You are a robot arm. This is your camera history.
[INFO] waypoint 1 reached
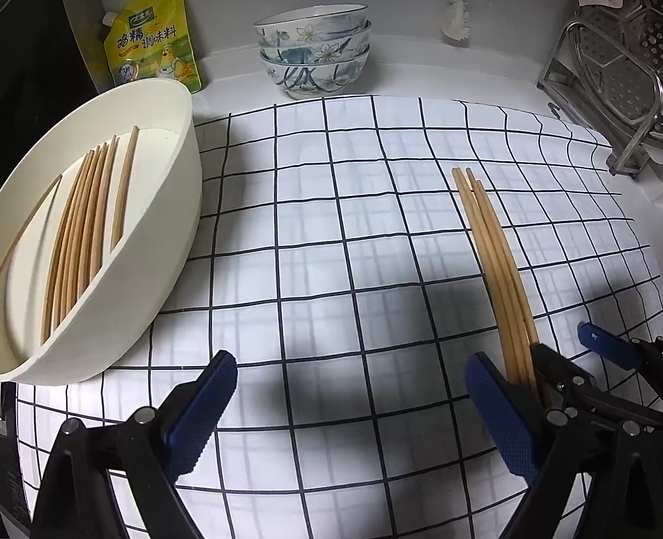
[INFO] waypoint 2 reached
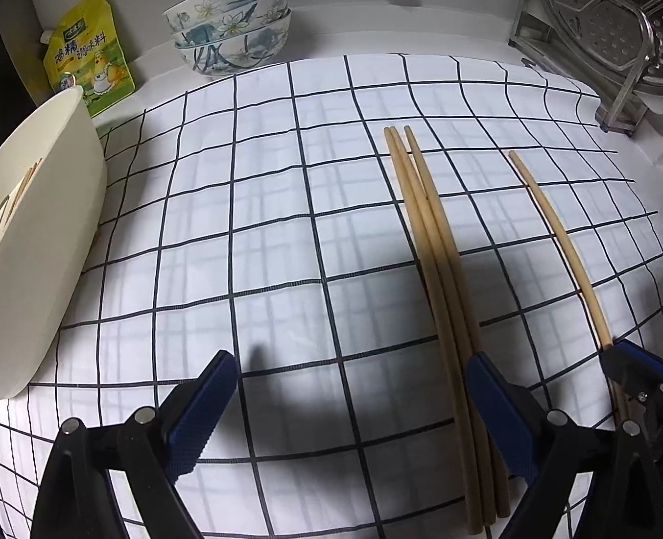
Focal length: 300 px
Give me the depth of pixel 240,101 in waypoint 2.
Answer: ~205 millimetres
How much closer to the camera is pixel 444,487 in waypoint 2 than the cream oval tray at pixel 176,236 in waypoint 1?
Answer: 67 millimetres
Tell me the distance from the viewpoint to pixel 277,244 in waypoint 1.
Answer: ~205 millimetres
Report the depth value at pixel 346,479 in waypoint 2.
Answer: ~102 millimetres
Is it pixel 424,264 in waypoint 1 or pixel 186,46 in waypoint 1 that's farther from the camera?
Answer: pixel 186,46 in waypoint 1
